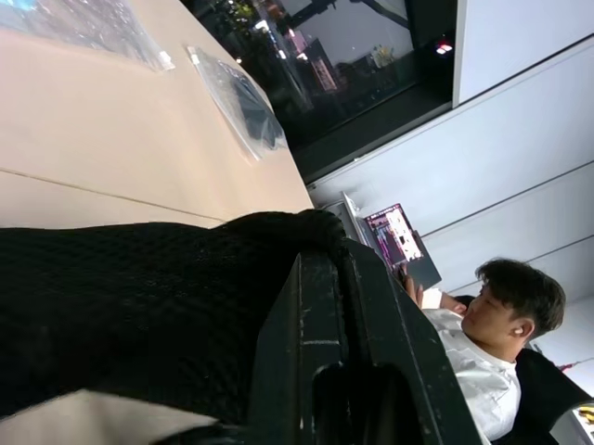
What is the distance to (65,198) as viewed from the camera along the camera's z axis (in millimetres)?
200

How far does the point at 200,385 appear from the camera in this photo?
9.5cm

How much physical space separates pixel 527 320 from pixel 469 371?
0.673 ft

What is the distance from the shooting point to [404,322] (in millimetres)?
65

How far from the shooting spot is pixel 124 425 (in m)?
0.158

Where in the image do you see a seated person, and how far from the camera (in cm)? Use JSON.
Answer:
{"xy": [501, 314], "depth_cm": 94.1}

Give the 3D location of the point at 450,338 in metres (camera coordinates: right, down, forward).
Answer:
(0.425, 0.316, 1.008)

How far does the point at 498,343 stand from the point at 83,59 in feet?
3.471

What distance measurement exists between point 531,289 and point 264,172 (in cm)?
77.0

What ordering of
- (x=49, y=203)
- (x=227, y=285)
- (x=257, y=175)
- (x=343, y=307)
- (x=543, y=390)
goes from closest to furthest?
1. (x=343, y=307)
2. (x=227, y=285)
3. (x=49, y=203)
4. (x=257, y=175)
5. (x=543, y=390)

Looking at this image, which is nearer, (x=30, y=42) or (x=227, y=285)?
(x=227, y=285)

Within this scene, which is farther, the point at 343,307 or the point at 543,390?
the point at 543,390

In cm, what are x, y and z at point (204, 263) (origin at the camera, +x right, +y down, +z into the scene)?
(-2.6, 1.1, 10.3)

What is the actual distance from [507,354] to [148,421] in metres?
1.029

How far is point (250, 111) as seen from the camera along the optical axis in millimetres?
581

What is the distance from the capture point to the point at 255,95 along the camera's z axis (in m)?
0.677

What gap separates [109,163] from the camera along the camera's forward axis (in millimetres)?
246

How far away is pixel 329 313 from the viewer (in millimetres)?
64
